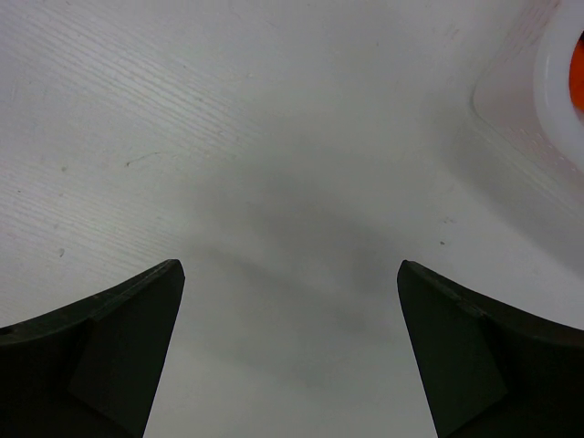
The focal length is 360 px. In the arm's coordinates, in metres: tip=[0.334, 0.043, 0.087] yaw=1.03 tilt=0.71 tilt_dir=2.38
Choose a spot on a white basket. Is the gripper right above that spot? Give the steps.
White basket: pixel (522, 95)
Where the gripper would land: (265, 228)
Gap right in the image ~ 0.115 m
Gap up in the image ~ 0.074 m
Image right, in the arm's axes = (cos(yaw), sin(yaw)) = (cos(1.03), sin(1.03)) = (0.515, 0.857)
Image up, in the arm's axes = (-sin(yaw), cos(yaw)) = (-0.857, 0.515)
Move = gap right * image right + gap up * image up = 0.115 * (0.515, 0.857) + 0.074 * (-0.857, 0.515) = (-0.004, 0.137) m
Target = tip + move = (0.334, 0.043) + (-0.004, 0.137) = (0.330, 0.180) m
Length of the move = sqrt((-0.004)**2 + 0.137**2) = 0.137 m
Lined up (within 0.02 m)? 0.137 >= 0.02, so no
